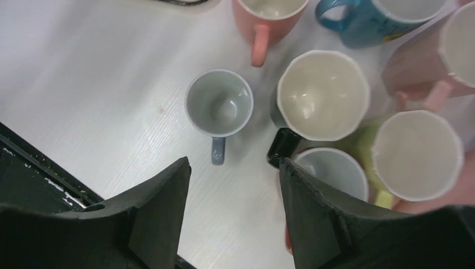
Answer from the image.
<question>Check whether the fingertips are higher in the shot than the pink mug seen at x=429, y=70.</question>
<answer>No.</answer>
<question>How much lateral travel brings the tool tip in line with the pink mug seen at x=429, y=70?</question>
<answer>Right 19cm.</answer>
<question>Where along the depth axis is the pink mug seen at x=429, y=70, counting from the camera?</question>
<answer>23cm.</answer>
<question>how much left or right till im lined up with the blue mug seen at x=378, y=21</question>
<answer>Right 14cm.</answer>
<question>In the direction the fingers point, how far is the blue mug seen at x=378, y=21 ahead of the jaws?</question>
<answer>16cm.</answer>
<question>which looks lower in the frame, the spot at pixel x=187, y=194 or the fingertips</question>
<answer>The spot at pixel x=187, y=194.</answer>
